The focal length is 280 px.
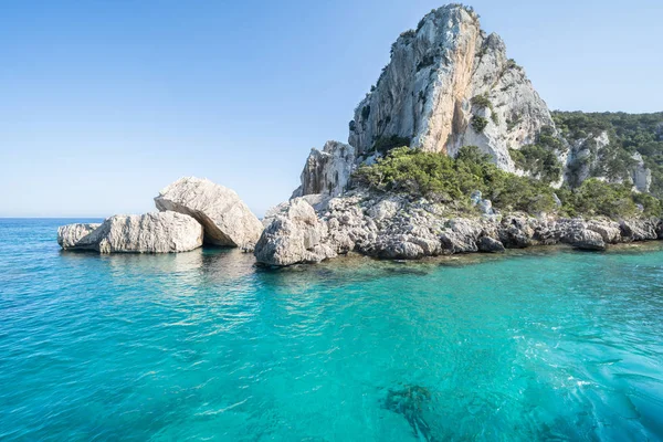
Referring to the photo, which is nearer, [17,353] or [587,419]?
[587,419]

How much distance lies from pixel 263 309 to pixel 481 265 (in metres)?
16.4

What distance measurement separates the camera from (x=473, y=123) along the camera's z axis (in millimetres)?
49562

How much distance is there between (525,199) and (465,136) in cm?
2072

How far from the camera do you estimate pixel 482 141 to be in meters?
48.7

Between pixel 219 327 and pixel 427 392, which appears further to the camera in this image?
pixel 219 327

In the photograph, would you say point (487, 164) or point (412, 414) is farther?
point (487, 164)

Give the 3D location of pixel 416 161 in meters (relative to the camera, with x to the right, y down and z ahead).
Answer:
(10.69, -7.47, 35.12)

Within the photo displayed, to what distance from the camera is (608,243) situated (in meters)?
30.4

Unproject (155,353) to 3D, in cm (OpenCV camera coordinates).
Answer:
(-570, 427, 899)

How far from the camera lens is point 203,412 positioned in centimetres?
647

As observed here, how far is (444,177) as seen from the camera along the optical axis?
33.2 meters

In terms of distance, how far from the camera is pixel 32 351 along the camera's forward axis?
897cm

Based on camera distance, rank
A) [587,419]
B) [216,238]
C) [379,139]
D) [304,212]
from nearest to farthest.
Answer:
[587,419] → [304,212] → [216,238] → [379,139]

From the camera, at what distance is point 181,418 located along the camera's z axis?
248 inches

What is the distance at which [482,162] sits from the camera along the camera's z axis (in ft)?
145

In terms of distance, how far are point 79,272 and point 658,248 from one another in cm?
5228

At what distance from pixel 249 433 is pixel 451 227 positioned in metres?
24.0

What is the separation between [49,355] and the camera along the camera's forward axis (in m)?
8.81

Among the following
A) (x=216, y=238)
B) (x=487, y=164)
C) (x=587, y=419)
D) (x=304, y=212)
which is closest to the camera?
(x=587, y=419)

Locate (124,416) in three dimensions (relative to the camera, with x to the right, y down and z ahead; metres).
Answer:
(-4.71, 4.43, 6.31)

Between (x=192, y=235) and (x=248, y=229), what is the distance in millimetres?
5521

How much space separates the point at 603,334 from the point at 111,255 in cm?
3252
